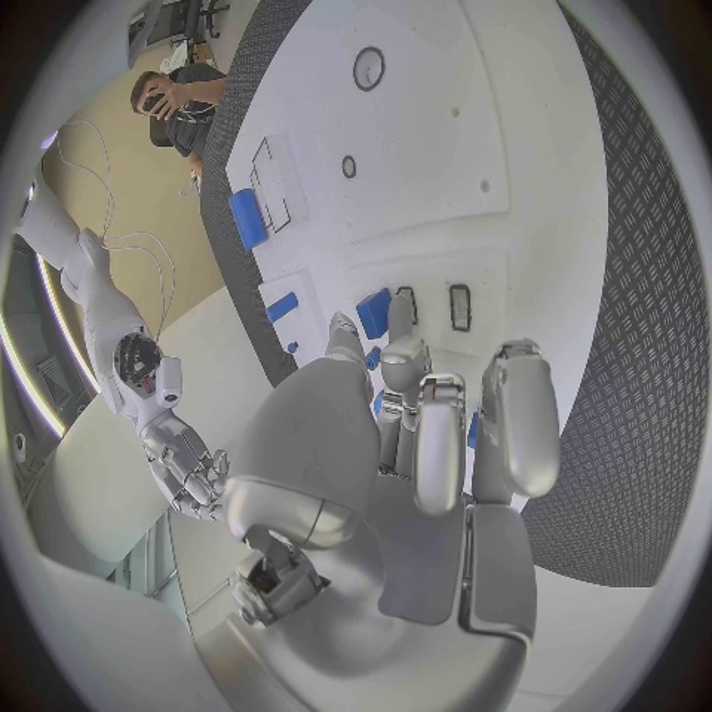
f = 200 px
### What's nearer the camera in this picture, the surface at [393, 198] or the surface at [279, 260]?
surface at [393, 198]

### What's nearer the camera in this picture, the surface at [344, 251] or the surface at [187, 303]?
surface at [344, 251]

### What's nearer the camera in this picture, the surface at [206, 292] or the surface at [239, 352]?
surface at [206, 292]

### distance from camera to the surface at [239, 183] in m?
0.205

